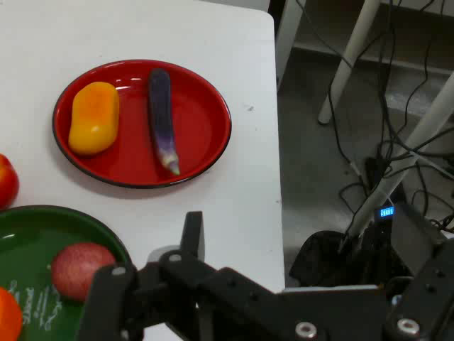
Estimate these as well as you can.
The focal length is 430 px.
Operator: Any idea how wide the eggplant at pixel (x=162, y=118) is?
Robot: 1.3 inches
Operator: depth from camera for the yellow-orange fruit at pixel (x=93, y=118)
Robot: 22.3 inches
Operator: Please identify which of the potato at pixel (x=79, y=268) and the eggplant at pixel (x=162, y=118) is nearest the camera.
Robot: The potato
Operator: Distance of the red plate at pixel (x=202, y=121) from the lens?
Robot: 25.7 inches
